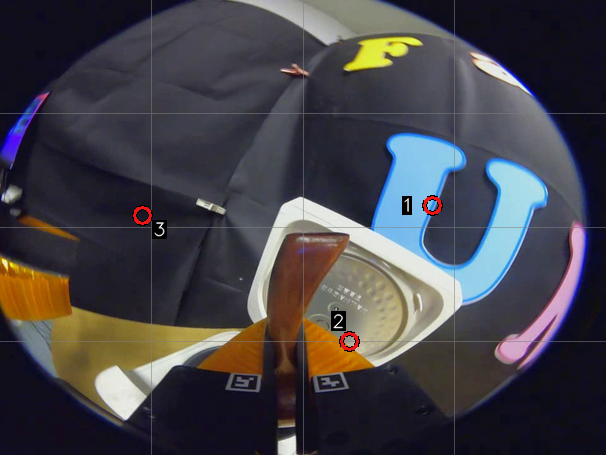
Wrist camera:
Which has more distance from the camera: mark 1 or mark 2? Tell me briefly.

For mark 2 versus mark 1, the deeper object is mark 1.

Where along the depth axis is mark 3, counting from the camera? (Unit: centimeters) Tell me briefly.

Measured from the camera, mark 3 is 47.3 cm away.

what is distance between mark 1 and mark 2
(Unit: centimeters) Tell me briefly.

As the crow flies, mark 1 to mark 2 is 27.0 cm.

